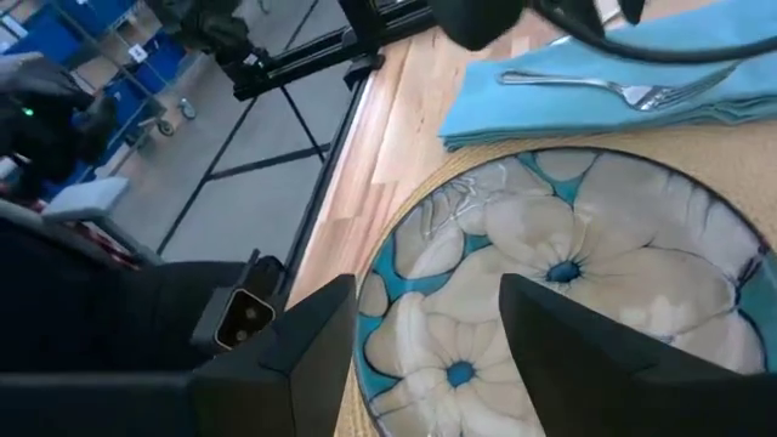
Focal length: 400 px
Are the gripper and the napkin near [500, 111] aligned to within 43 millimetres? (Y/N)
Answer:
N
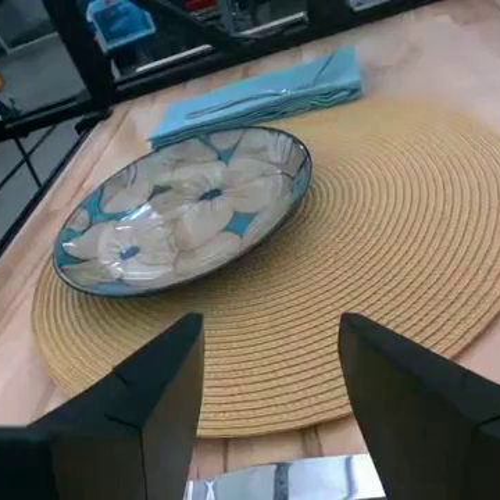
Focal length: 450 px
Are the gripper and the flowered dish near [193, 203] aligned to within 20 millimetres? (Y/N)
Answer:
N
